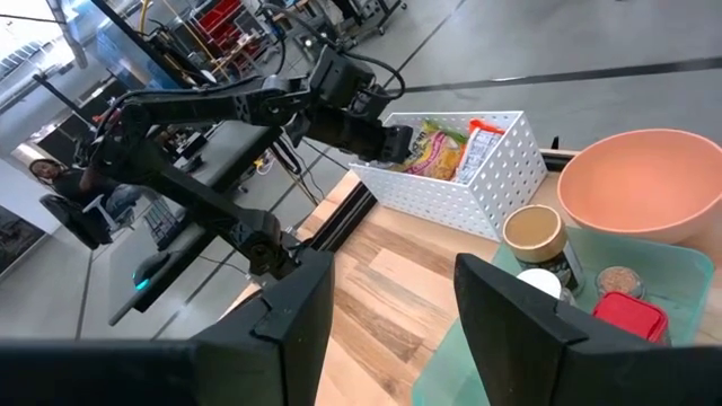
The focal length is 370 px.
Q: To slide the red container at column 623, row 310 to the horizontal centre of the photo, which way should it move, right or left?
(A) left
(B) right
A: (A) left
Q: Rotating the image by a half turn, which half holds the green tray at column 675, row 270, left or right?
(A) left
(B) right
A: (A) left
